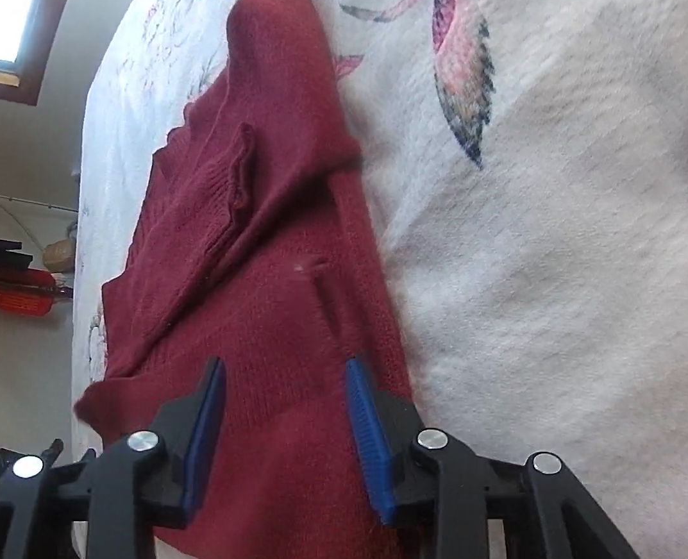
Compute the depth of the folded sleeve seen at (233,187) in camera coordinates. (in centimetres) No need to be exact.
24
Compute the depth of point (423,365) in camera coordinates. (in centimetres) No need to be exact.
14
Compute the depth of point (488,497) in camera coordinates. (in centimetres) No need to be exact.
7
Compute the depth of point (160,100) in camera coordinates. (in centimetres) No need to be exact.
55
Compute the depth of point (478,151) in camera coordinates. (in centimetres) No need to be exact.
13
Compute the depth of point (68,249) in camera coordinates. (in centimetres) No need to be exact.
216
